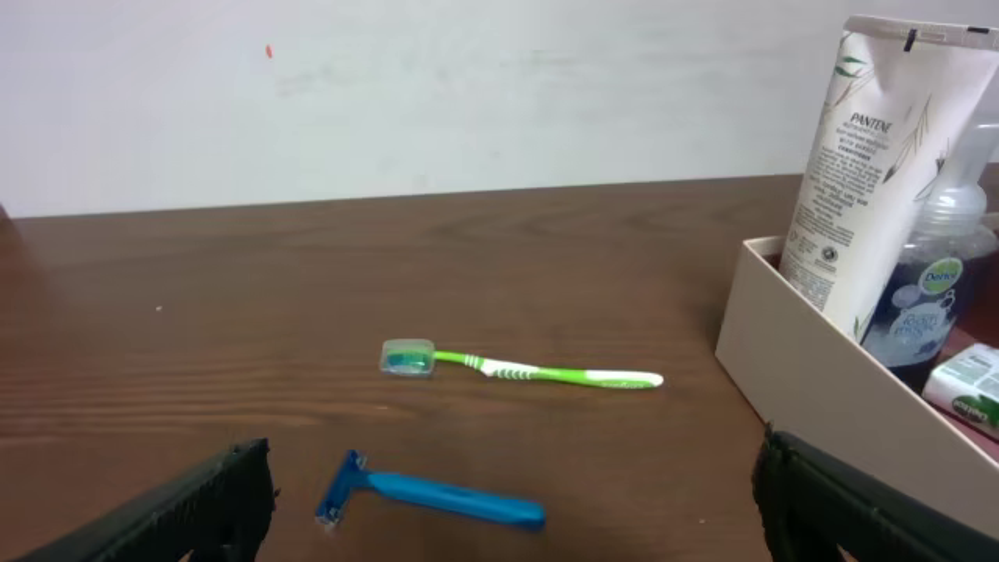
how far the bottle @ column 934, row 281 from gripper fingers approximately 30.3 cm
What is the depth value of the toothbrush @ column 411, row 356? approximately 34.7 cm
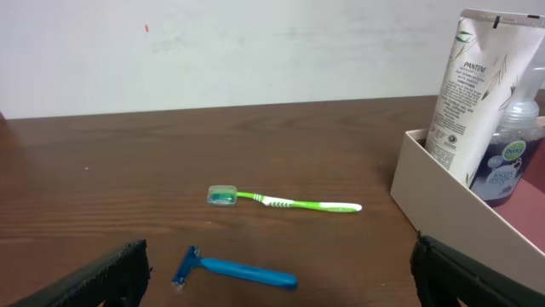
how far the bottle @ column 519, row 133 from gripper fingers approximately 30.2 cm
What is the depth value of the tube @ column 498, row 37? approximately 21.1 cm
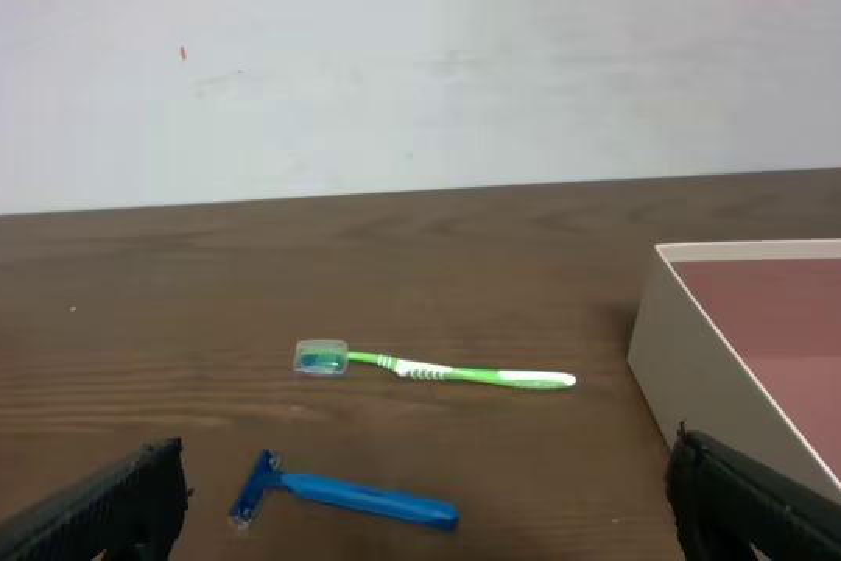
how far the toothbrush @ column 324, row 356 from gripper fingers approximately 26.0 cm
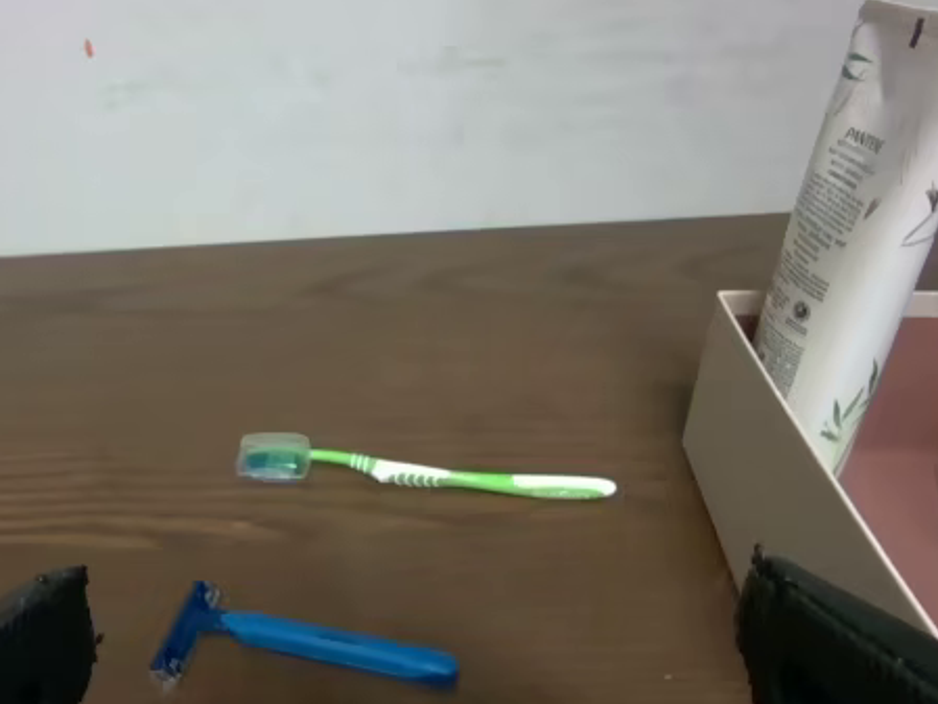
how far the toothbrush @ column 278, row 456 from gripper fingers approximately 26.0 cm
